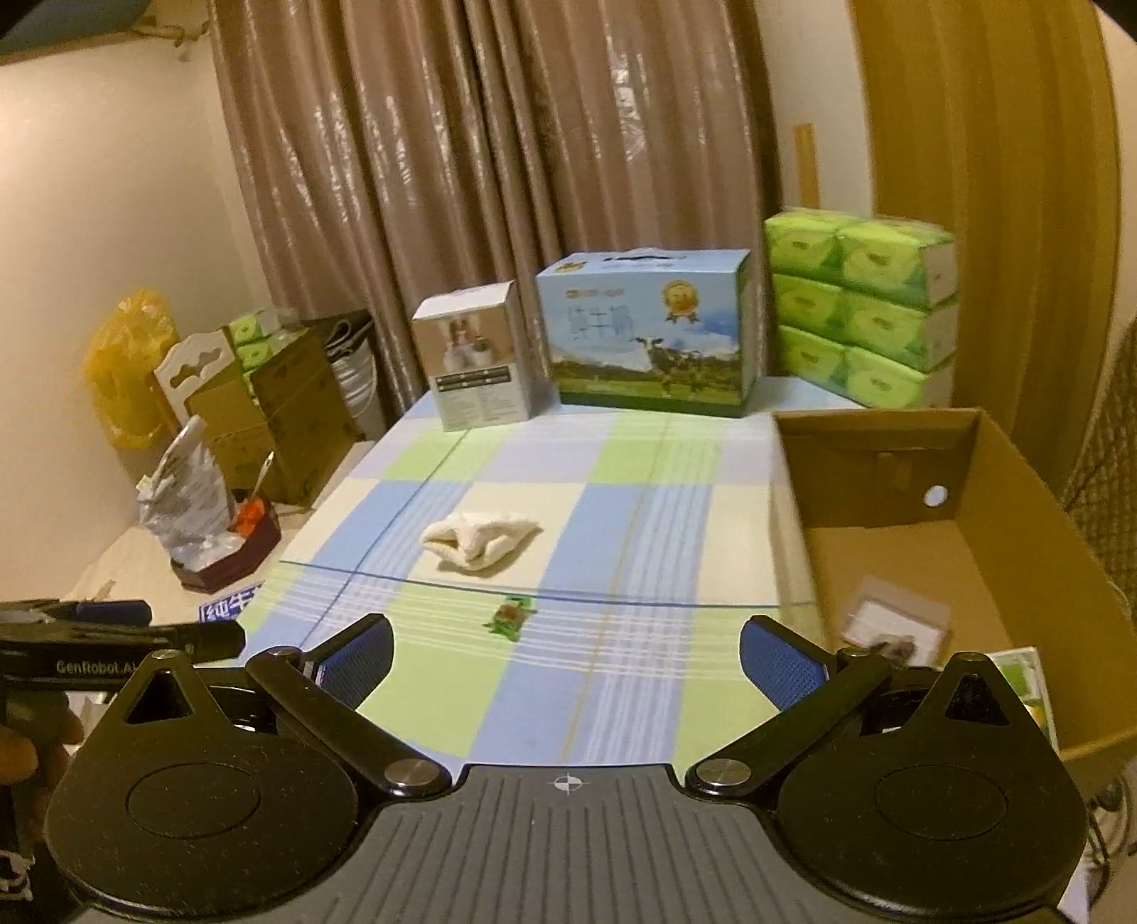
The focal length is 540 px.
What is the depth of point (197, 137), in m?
1.328
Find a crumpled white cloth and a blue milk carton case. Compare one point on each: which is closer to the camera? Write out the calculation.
Crumpled white cloth: pixel (480, 541), depth ≈ 50.1 cm
Blue milk carton case: pixel (651, 335), depth ≈ 65.8 cm
Depths: 50.1 < 65.8
Answer: crumpled white cloth
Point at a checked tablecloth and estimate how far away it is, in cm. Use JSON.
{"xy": [626, 463], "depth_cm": 63.6}
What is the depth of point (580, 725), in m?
0.365
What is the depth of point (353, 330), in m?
1.575
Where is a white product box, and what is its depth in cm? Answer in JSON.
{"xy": [478, 367], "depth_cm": 71.6}
